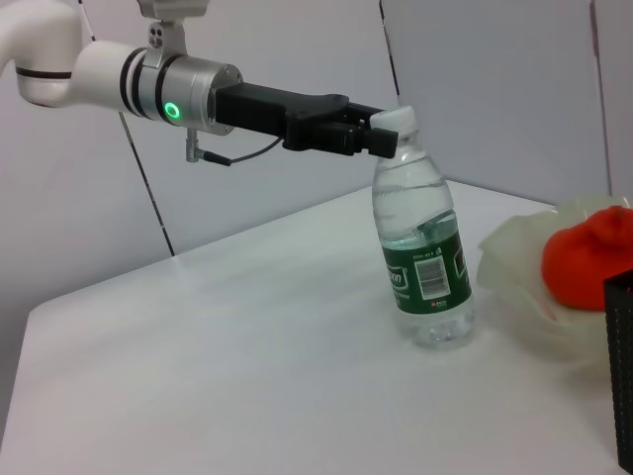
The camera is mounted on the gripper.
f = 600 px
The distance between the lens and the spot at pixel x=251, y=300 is 64 centimeters.
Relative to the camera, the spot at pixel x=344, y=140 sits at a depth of 41 centimeters.
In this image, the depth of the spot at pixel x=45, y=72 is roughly 46 centimeters.
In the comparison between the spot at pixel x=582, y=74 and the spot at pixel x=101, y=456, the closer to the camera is the spot at pixel x=101, y=456.
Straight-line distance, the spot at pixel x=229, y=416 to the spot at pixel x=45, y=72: 29 centimeters.
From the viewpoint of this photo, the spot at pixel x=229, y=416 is 45 centimeters away.
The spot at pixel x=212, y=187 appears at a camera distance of 85 centimeters.
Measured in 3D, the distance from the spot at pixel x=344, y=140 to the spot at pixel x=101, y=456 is 29 centimeters.
